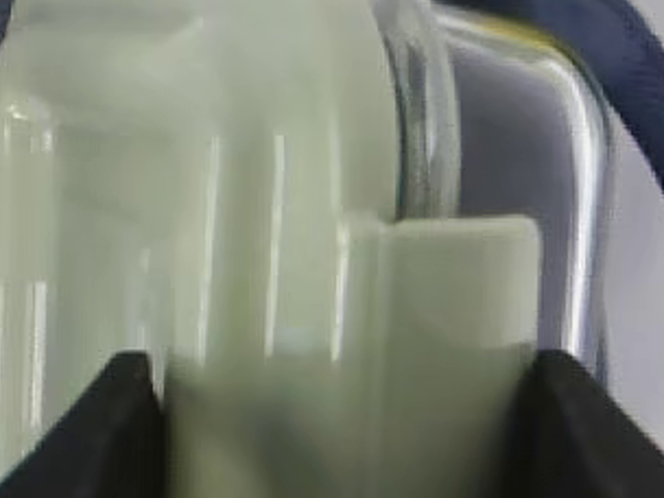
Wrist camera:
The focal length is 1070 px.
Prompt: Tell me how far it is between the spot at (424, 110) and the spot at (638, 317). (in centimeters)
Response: 22.3 cm

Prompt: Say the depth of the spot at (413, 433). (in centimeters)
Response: 10.5 cm

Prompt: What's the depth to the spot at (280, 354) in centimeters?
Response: 10.6 cm

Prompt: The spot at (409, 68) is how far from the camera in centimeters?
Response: 11.2 cm

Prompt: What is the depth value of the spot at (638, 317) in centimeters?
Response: 31.7 cm

